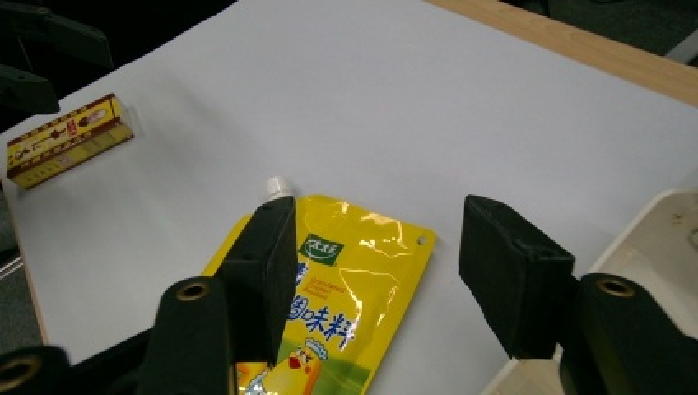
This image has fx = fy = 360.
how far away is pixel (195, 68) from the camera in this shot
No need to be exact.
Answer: ~17 inches
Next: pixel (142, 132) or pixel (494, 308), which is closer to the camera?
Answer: pixel (494, 308)
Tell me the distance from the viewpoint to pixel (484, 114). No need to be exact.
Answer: ~13 inches
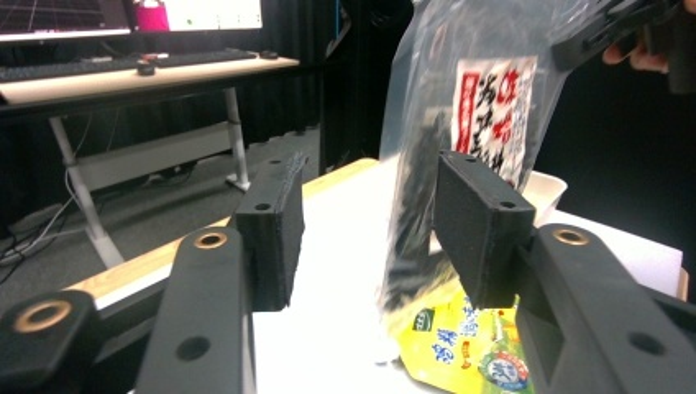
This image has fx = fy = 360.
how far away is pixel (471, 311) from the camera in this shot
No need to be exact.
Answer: ~15 inches
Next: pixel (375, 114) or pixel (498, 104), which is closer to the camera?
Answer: pixel (498, 104)
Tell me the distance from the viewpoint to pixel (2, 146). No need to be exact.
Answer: ~62 inches
